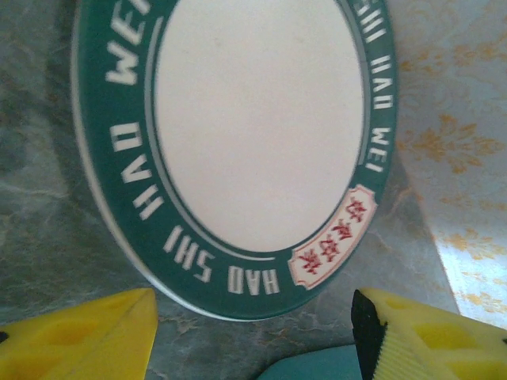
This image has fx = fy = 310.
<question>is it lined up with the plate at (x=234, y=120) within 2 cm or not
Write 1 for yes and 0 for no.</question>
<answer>0</answer>
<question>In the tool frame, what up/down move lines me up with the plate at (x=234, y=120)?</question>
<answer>It's 4.2 cm up.</answer>
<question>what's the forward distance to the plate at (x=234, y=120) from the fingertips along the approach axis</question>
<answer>5.9 cm more.</answer>
